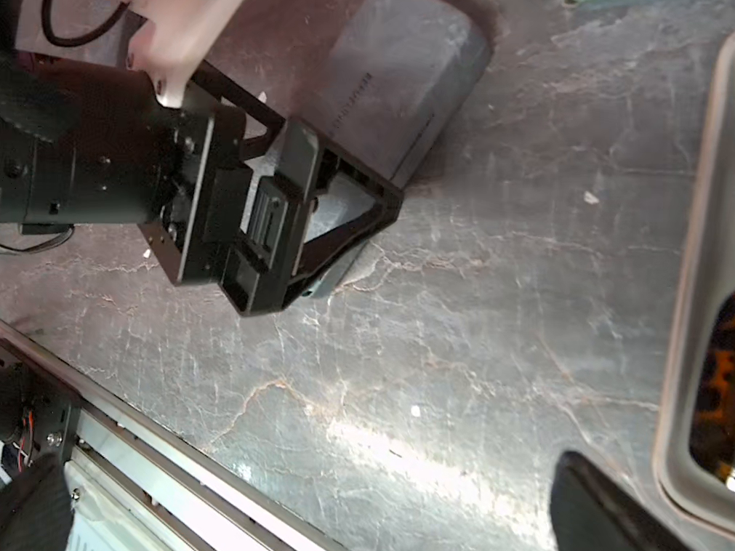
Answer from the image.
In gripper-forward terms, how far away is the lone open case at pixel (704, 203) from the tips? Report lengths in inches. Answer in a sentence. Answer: The remaining forward travel before the fingers are even with the lone open case at pixel (704, 203) is 4.1 inches.
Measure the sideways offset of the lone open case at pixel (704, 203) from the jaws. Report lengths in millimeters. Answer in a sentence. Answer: Relative to the jaws, the side-to-side position of the lone open case at pixel (704, 203) is 148 millimeters right.
